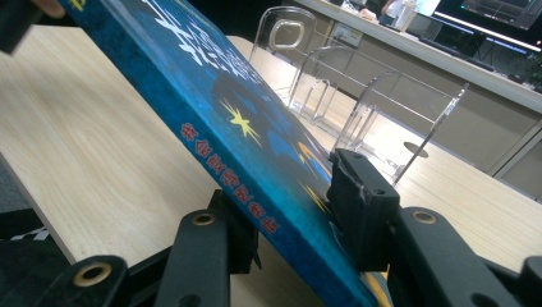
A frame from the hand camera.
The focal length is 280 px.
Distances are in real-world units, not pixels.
A straight line from pixel <31, 288> to pixel <347, 156> would be 28.0cm long.
The picture puts pixel <31, 288> at a depth of 22.7cm.
The estimated distance from pixel <38, 58> to pixel <143, 288> is 42.9cm.
By my estimate, pixel <330, 234> is 8.1cm from the camera.
The estimated depth of pixel <347, 156> from the camera is 9.5cm.
Straight-line distance, pixel <345, 210> to pixel <330, 234>: 1.0cm.
Comparing pixel <143, 288> and pixel <38, 58>, the more distant object is pixel <38, 58>.
